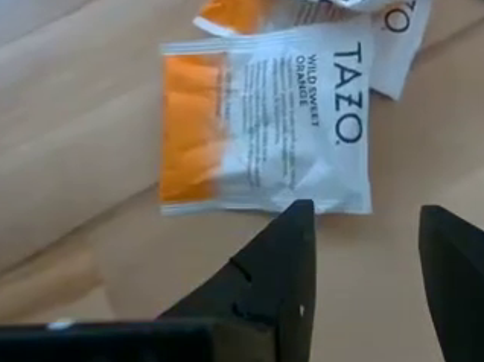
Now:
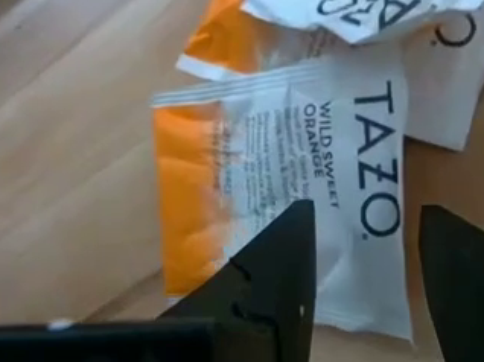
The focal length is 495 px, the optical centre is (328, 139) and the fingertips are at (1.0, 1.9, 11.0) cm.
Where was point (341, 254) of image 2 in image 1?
[319, 157]
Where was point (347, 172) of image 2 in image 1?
[326, 100]
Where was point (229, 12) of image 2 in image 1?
out of view
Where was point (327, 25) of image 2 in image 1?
out of view
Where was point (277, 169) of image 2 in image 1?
[271, 100]
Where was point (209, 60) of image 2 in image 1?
[219, 22]
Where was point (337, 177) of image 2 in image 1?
[318, 103]
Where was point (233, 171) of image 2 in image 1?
[232, 103]
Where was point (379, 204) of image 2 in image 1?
[349, 121]
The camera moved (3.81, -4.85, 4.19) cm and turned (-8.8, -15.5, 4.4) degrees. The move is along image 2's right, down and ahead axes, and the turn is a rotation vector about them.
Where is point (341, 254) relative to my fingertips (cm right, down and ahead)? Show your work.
Match in image 1: (319, 157)
Lens distortion: small
Without the rotation = (319, 157) rotated by (8.8, 15.5, -4.4) degrees = (455, 75)
Disparity in y = 75 - 254 = -179 px
Pixels from centre = 75 - 139 = -64 px
Depth = (focal length × move down - pixels from centre × move ahead) / disparity = (495 × (-4.85) - (-64) × 4.19) / (-179) = (-2400.75 - (-268.16)) / (-179) = -2132.59 / (-179) = 11.9 cm
Right of the camera = (x - centre x) × depth / focal length = (341 - 328) × 11.9 / 495 = 0.3 cm
Down from the camera = (y - centre y) × depth / focal length = (254 - 139) × 11.9 / 495 = 2.8 cm
From the fingertips = (right, down, depth) - fingertips = (0.3, 2.8, 11.9) - (1.0, 1.9, 11.0) = (-0.7, 0.9, 0.9) cm
Would closing now pinch that exact spot? maybe
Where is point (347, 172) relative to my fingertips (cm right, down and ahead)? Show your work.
Match in image 1: (326, 100)
Lens distortion: small
Without the rotation = (326, 100) rotated by (8.8, 15.5, -4.4) degrees = (459, 14)
Disparity in y = 14 - 172 = -158 px
Pixels from centre = 14 - 139 = -125 px
Depth = (focal length × move down - pixels from centre × move ahead) / disparity = (495 × (-4.85) - (-125) × 4.19) / (-158) = (-2400.75 - (-523.75)) / (-158) = -1877 / (-158) = 11.9 cm
Right of the camera = (x - centre x) × depth / focal length = (347 - 328) × 11.9 / 495 = 0.5 cm
Down from the camera = (y - centre y) × depth / focal length = (172 - 139) × 11.9 / 495 = 0.8 cm
From the fingertips = (right, down, depth) - fingertips = (0.5, 0.8, 11.9) - (1.0, 1.9, 11.0) = (-0.5, -1.1, 0.9) cm
Would closing now pinch that exact spot? maybe
